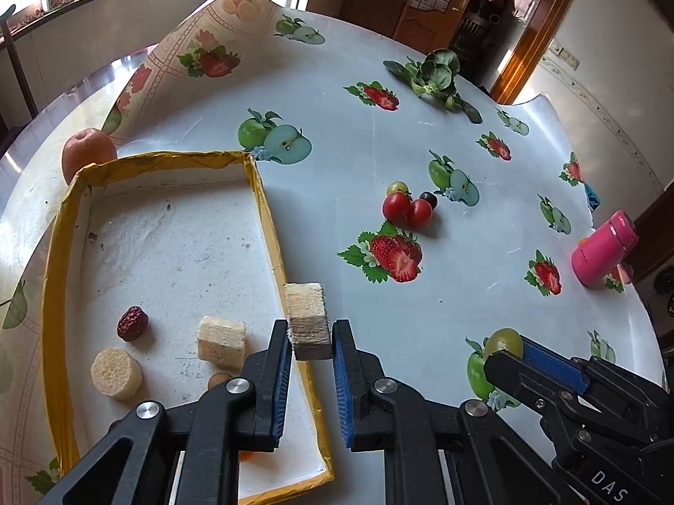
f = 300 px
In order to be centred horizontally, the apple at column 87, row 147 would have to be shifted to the right.
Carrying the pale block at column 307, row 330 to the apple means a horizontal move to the left in the frame.
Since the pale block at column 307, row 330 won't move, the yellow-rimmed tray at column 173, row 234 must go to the right in the image to meet it.
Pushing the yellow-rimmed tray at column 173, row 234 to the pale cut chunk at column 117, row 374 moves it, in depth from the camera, closer
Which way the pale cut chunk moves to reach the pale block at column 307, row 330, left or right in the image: right.
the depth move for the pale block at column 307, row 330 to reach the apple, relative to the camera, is farther
